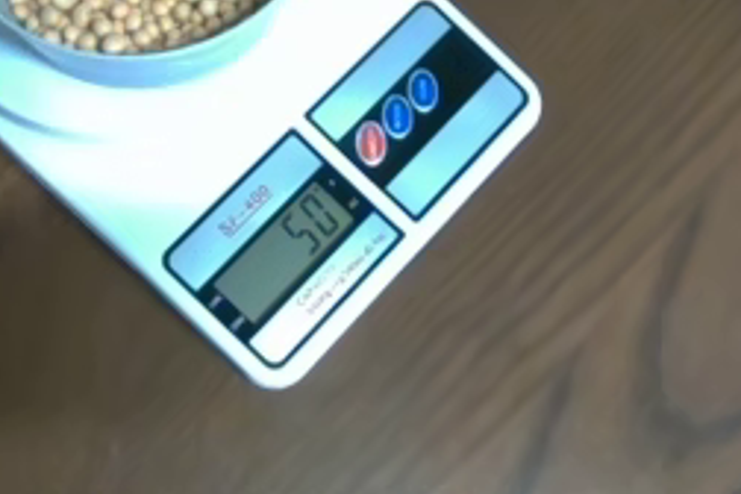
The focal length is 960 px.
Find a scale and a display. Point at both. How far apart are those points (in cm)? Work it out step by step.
Scale: pixel (269, 177), depth ≈ 33.8 cm
Display: pixel (295, 242), depth ≈ 33.5 cm
Gap across the image ≈ 2.5 cm
Depth gap = 33.8 - 33.5 = 0.3 cm
Distance = √(gap across the image² + depth gap²) = √(2.5² + 0.3²) = 2.5 cm
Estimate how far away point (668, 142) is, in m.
0.374
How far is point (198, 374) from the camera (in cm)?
33.8
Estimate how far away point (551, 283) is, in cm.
35.5
